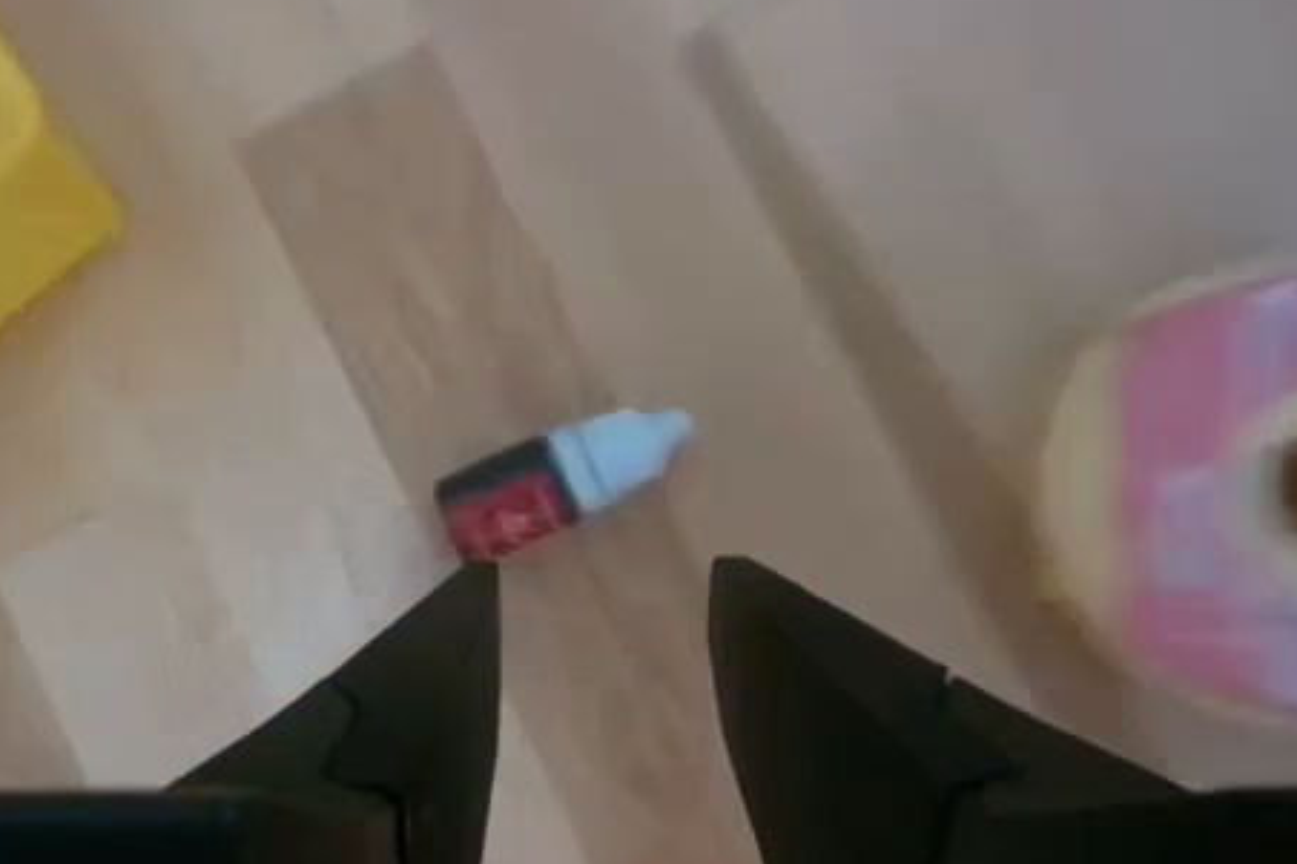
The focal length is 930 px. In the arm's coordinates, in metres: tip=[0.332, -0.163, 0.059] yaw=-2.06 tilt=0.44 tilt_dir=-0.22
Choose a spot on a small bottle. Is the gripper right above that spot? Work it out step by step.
Small bottle: pixel (529, 492)
Where the gripper would land: (631, 559)
Error right in the image ~ -0.018 m
Error up in the image ~ 0.013 m
Image right, in the arm's axes = (cos(yaw), sin(yaw)) = (cos(-2.06), sin(-2.06)) = (-0.470, -0.883)
Image up, in the arm's axes = (-sin(yaw), cos(yaw)) = (0.883, -0.470)
Move = error right * image right + error up * image up = -0.018 * (-0.470, -0.883) + 0.013 * (0.883, -0.470) = (0.020, 0.010) m
Goal = tip + move = (0.332, -0.163) + (0.020, 0.010) = (0.352, -0.153) m
Length of the move = sqrt(0.020**2 + 0.010**2) = 0.022 m
Lined up (within 0.02 m)? 0.022 >= 0.02, so no
